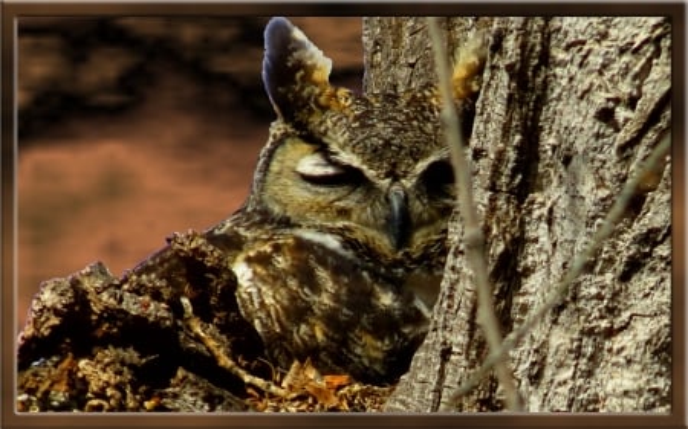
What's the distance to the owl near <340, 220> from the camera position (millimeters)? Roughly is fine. 1123
